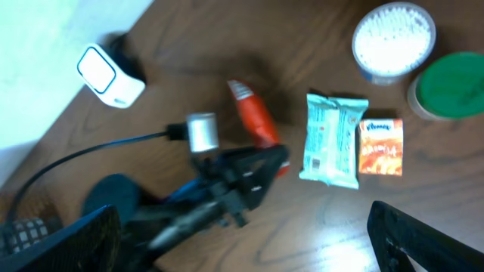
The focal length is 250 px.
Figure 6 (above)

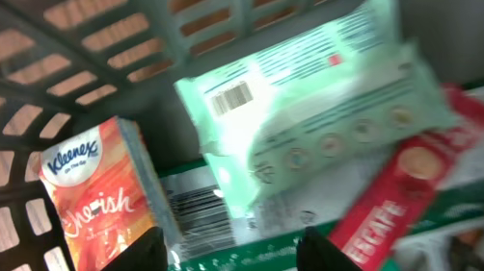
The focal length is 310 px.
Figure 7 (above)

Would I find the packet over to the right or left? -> left
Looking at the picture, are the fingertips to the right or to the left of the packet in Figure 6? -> left
